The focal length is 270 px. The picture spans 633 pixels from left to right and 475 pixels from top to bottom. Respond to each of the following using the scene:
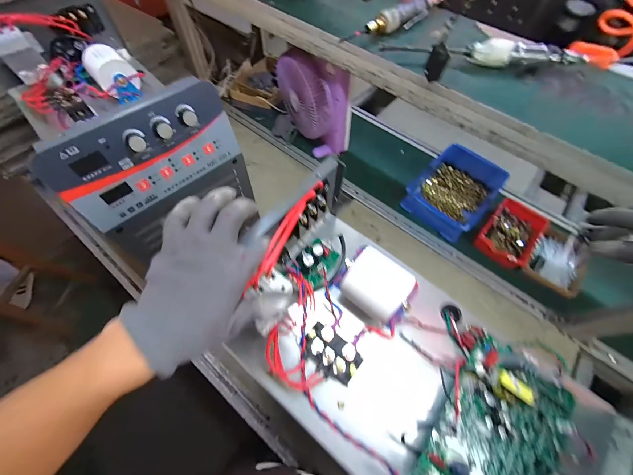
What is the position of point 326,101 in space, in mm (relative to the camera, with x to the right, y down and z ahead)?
(30, -401, 791)

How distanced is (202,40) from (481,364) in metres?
1.246

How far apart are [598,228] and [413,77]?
0.763 meters

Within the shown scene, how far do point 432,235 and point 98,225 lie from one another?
2.668ft

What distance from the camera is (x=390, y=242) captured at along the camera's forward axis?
815 mm

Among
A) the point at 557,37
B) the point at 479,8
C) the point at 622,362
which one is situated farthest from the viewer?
the point at 479,8

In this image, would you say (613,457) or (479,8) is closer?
(613,457)

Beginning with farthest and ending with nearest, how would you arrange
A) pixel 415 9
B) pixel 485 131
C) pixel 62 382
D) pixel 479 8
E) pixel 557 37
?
1. pixel 479 8
2. pixel 557 37
3. pixel 415 9
4. pixel 485 131
5. pixel 62 382

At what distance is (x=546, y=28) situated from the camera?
0.845 meters

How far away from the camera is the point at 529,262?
77.4cm

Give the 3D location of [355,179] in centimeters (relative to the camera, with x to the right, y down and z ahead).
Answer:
(13.5, -19.8, 91.9)

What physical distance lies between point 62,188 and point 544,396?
0.650 m

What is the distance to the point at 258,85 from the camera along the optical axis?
1.108m

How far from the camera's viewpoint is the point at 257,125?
1.075 m

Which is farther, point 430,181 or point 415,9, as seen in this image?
point 430,181

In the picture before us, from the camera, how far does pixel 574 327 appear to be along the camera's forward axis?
0.683 metres

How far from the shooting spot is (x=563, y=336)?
679 mm

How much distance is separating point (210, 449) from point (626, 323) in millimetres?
1454

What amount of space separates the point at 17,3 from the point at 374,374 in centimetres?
90.5

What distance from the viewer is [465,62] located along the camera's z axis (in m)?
0.565

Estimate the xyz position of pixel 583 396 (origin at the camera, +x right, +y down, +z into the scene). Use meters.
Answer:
(0.369, 0.220, 0.371)

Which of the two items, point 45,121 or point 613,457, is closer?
point 613,457

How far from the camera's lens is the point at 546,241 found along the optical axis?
31.48 inches
